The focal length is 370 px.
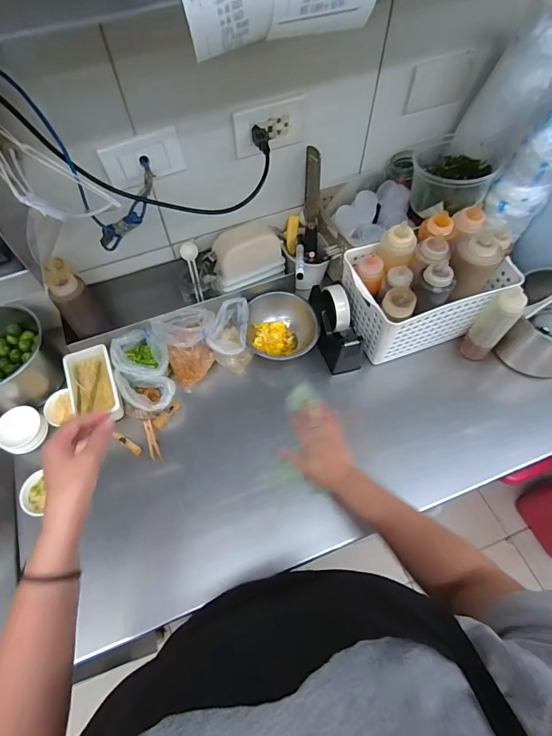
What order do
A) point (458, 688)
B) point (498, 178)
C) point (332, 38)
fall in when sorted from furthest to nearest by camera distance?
point (498, 178), point (332, 38), point (458, 688)

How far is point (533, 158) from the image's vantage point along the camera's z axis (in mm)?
613

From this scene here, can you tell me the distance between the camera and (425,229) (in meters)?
0.67

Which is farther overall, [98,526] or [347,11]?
[98,526]

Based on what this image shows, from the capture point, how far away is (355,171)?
0.78 metres

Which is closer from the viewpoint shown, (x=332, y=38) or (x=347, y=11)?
(x=347, y=11)

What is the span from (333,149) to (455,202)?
0.813 feet

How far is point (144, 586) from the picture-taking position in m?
0.54

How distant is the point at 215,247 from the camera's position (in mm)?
711

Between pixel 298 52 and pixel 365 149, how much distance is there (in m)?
0.20

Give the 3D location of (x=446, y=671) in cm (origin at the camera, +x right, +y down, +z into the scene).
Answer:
(9.4, 16.8, 19.9)

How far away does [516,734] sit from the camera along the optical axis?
167 millimetres

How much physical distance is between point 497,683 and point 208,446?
507 millimetres

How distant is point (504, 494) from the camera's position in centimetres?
136.9

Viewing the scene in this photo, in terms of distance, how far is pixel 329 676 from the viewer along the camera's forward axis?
212 mm

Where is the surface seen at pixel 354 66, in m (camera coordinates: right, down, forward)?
(0.125, -0.480, 0.638)

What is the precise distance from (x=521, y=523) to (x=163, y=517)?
1343 mm

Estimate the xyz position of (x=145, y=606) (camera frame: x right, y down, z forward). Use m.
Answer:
(-0.195, 0.358, 0.533)

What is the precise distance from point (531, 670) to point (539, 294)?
2.500ft

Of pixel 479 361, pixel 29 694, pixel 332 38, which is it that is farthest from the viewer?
pixel 479 361

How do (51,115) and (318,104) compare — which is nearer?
(51,115)

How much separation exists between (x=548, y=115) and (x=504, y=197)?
11.7 centimetres

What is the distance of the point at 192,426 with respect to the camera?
654 mm
